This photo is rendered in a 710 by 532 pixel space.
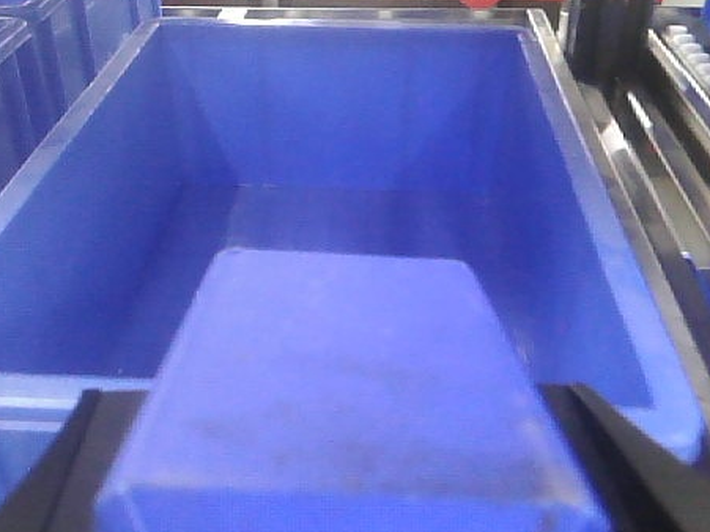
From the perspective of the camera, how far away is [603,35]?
104.2cm

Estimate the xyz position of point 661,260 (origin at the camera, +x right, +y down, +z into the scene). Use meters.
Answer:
(0.294, -0.006, 0.760)

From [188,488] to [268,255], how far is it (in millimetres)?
52

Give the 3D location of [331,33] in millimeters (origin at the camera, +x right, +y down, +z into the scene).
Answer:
(-21, -211, 699)

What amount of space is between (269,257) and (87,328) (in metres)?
0.47

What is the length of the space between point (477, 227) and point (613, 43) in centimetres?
46.9

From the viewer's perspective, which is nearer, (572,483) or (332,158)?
(572,483)

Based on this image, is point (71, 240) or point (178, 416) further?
point (71, 240)

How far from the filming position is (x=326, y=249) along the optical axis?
2.293ft

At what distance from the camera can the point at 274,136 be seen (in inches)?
29.86

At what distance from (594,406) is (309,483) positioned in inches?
2.10

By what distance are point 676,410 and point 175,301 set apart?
41.8cm

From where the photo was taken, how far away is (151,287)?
2.146 ft

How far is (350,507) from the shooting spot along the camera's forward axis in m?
0.07

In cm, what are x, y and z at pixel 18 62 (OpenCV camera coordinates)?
(-31.0, -18.8, 70.5)

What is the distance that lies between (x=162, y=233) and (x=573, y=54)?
637 millimetres

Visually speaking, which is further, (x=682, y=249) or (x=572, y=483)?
(x=682, y=249)

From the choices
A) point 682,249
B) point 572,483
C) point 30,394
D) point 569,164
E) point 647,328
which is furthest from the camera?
point 682,249

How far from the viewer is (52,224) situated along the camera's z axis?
48.6 centimetres

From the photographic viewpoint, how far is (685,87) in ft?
3.16

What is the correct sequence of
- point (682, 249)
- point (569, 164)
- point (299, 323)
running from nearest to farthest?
point (299, 323) < point (569, 164) < point (682, 249)

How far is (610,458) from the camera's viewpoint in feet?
0.32

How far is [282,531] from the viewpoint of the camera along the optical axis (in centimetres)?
6.6
